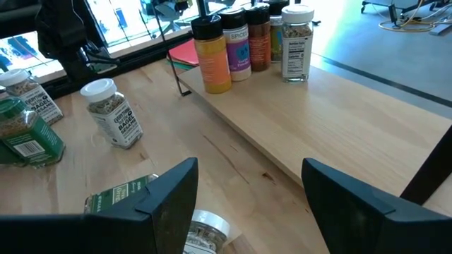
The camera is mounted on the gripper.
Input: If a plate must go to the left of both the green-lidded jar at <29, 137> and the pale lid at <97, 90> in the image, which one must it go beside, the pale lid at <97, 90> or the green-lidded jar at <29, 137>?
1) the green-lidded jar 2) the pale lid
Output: 1) the green-lidded jar
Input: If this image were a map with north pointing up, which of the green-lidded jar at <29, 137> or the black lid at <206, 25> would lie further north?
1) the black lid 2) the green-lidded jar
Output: 1) the black lid
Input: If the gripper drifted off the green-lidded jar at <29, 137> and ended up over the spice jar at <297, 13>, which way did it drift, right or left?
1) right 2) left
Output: 1) right
